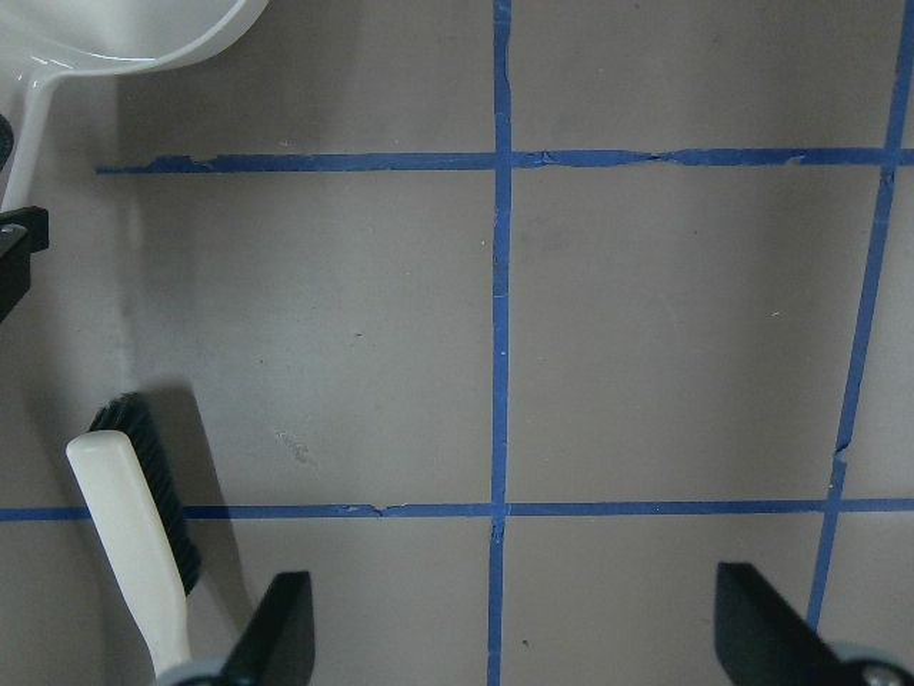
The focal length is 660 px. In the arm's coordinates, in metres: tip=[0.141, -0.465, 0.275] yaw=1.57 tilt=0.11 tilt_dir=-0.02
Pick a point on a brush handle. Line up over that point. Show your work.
Brush handle: at (103, 458)
Spot straight below the gripper: (479, 337)
Gap right in the picture ≈ -0.228 m
Gap up in the picture ≈ -0.057 m
Picture right, in the arm's axes = (cos(yaw), sin(yaw)) = (cos(1.57), sin(1.57)) = (0.001, 1.000)
Picture up, in the arm's axes = (-sin(yaw), cos(yaw)) = (-1.000, 0.001)
Move = gap right × picture right + gap up × picture up = -0.228 × (0.001, 1.000) + (-0.057) × (-1.000, 0.001) = (0.057, -0.228) m
New position = tip + move = (0.141, -0.465) + (0.057, -0.228) = (0.198, -0.693) m
Distance to move = √(0.057² + (-0.228)²) = 0.235 m
Lined up before moving (within 0.02 m)? 0.235 ≥ 0.02, so no
